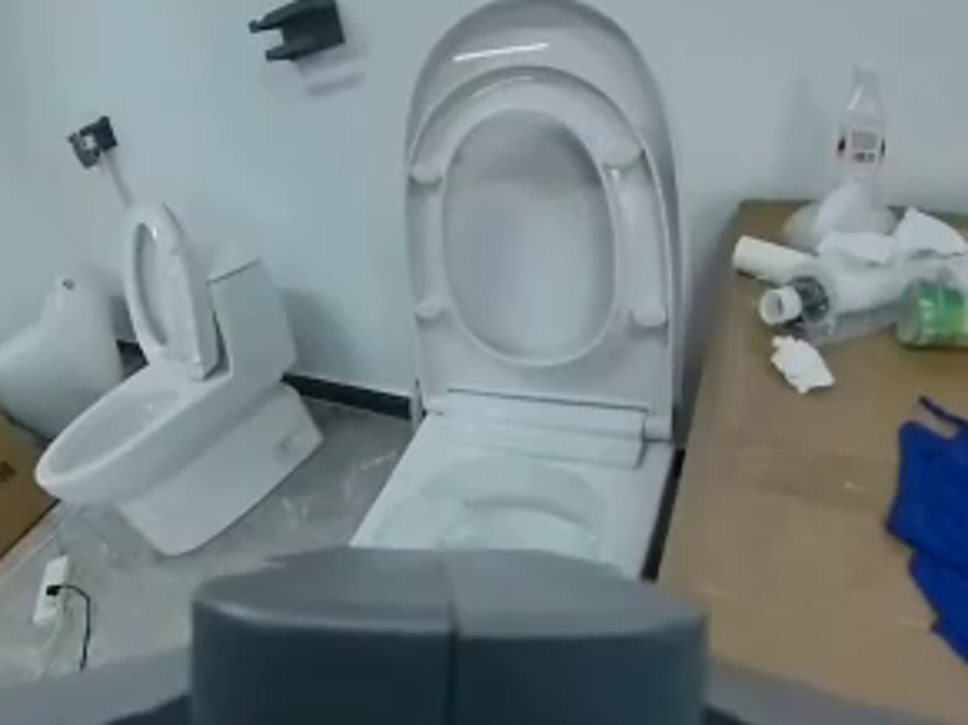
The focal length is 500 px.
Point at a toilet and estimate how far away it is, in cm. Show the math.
Location: (540, 177)
Edges: (409, 264), (676, 298)
Size in the image = sqrt((676 - 409)^2 + (298 - 264)^2) = 269 px
Real size: about 36.2 cm
Depth = focal length * real size / size in the image = 500 * 36.2 / 269 = 67.3 cm
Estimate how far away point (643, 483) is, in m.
0.601
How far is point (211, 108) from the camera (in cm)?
121.2
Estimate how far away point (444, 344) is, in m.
0.752
